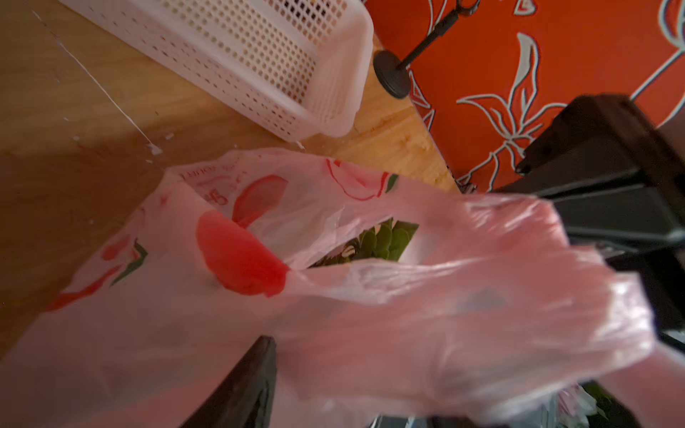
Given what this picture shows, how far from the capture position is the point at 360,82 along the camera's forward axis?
330 mm

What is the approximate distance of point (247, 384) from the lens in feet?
0.217

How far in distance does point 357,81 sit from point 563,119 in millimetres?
244

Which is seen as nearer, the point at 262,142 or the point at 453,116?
the point at 262,142

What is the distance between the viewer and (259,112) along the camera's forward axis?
294 mm

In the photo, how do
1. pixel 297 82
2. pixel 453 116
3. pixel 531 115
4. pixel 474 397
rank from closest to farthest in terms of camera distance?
pixel 474 397 → pixel 297 82 → pixel 531 115 → pixel 453 116

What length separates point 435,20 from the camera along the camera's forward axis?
56.9cm

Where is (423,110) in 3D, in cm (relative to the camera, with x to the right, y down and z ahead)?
(21.9, -25.8, 68.3)

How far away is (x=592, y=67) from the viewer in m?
0.446

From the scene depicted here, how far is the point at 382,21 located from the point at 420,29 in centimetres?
11.2

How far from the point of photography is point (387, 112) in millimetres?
534

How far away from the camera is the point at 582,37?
438 millimetres

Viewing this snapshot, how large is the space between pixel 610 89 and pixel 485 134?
0.219 m

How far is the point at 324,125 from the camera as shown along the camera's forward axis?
0.268 metres

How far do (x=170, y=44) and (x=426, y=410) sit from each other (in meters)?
0.330

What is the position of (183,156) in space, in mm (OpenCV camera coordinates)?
(-183, -53, 269)

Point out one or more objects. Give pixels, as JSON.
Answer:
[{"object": "plastic bag", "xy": [371, 334]}]

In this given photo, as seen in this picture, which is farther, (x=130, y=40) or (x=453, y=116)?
(x=453, y=116)
